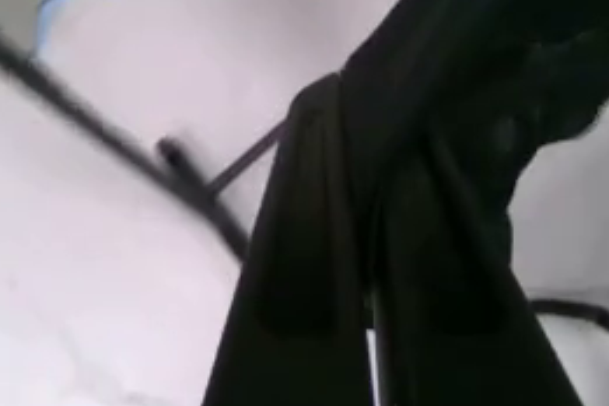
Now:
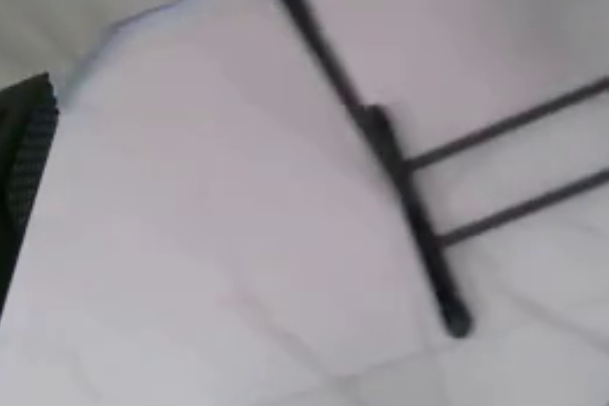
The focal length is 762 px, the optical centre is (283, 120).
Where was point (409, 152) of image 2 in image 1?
[208, 177]
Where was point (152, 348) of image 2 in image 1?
out of view
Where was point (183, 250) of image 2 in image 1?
[10, 349]
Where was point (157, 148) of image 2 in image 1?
out of view
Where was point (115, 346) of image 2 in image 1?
out of view
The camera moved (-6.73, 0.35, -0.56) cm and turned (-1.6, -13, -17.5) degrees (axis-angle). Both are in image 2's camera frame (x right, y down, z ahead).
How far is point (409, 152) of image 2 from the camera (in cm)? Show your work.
In image 1: (208, 177)
Lens distortion: small
Without the rotation = (208, 177) rotated by (1.6, 13, 17.5) degrees = (368, 157)
Disparity in x = 368 - 409 = -41 px
Pixels from centre = 368 - 283 = 85 px
Depth = (focal length * move right - pixels from centre * move ahead) / disparity = (762 * (-6.73) - 85 * (-0.56)) / (-41) = (-5128.26 - (-47.6)) / (-41) = -5080.66 / (-41) = 123.9 cm
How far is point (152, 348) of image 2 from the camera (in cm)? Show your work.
In image 1: out of view, so can't triangulate
Depth ~ 120.3 cm
